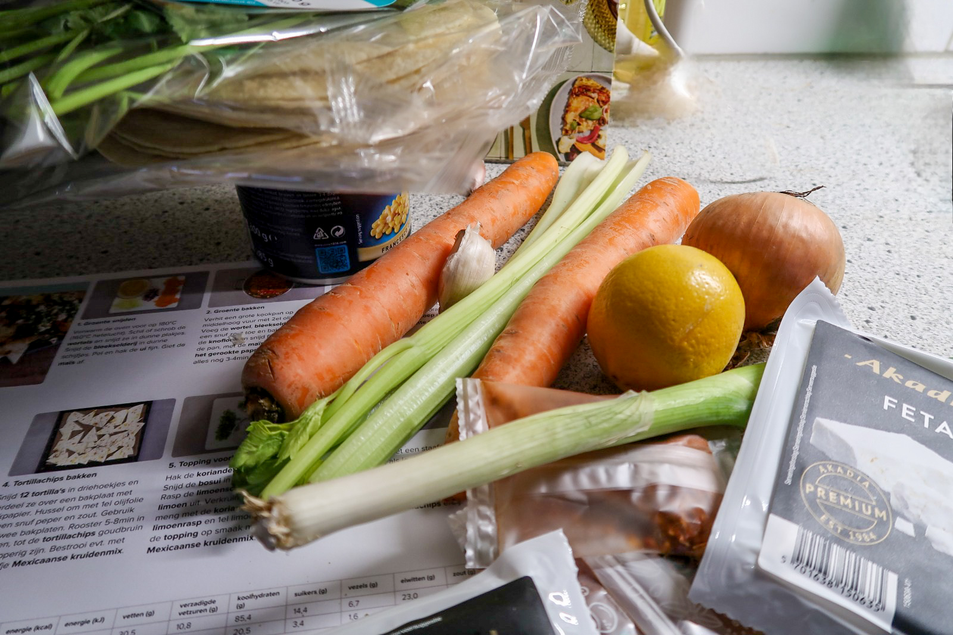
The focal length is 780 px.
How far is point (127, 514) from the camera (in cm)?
29.3
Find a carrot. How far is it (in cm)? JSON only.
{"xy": [382, 295], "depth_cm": 35.5}
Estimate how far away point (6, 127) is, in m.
0.282
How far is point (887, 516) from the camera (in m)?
0.260
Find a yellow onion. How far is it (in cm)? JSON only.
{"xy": [769, 249], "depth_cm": 32.8}
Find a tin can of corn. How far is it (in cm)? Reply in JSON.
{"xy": [321, 230], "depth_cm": 36.8}
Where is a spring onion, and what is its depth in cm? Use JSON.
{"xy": [500, 455], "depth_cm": 25.9}
